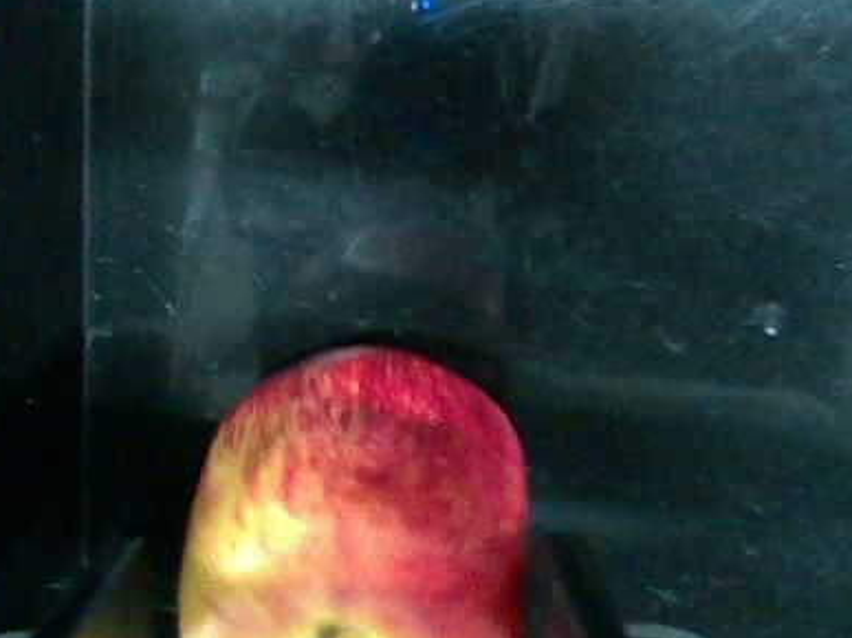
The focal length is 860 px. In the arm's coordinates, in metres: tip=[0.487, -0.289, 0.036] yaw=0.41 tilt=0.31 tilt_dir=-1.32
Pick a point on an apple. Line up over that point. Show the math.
Apple: pixel (348, 555)
Spot straight below the gripper: (347, 569)
Error right in the picture ≈ 0.004 m
Error up in the picture ≈ 0.023 m
Picture right, in the arm's axes = (cos(yaw), sin(yaw)) = (cos(0.41), sin(0.41)) = (0.917, 0.399)
Picture up, in the arm's axes = (-sin(yaw), cos(yaw)) = (-0.399, 0.917)
Move = error right × picture right + error up × picture up = 0.004 × (0.917, 0.399) + 0.023 × (-0.399, 0.917) = (-0.006, 0.023) m
Target = tip + move = (0.487, -0.289) + (-0.006, 0.023) = (0.481, -0.266) m
Distance to move = √((-0.006)² + 0.023²) = 0.024 m
Lined up to begin with (within 0.02 m)? 0.024 ≥ 0.02, so no
